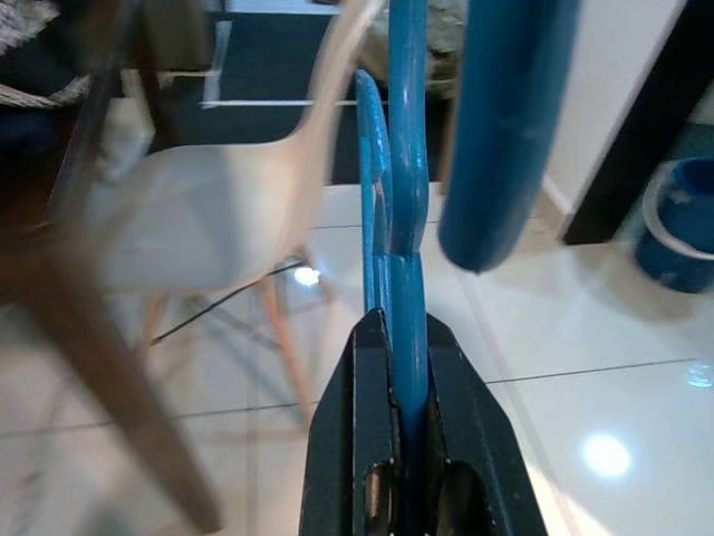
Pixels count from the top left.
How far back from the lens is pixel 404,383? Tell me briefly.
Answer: 0.075 m or so.
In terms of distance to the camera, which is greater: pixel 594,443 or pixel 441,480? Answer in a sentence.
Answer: The farther one is pixel 594,443.
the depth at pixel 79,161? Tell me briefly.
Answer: Somewhere near 0.362 m.
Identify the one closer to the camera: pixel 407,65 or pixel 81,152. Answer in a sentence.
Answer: Pixel 407,65 is nearer.
